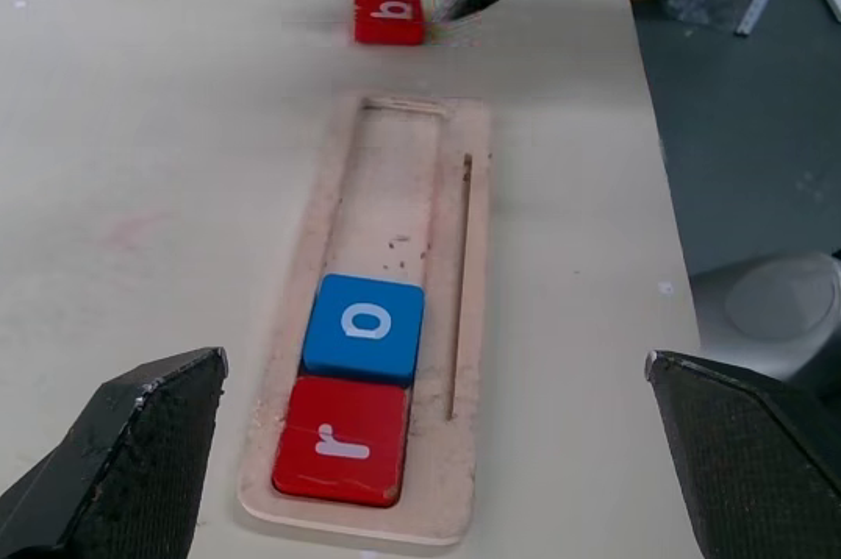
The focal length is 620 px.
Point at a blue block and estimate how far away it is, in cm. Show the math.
Pixel: (366, 322)
Opposite edges: (310, 322), (419, 336)
Apparent size = sqrt((419 - 310)^2 + (336 - 322)^2) = 110 px
Actual size: about 3.1 cm
Distance from the camera = focal length * actual size / apparent size = 620 * 3.1 / 110 = 17.5 cm
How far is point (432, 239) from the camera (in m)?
0.198
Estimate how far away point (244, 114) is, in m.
0.239
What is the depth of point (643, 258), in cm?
20.6
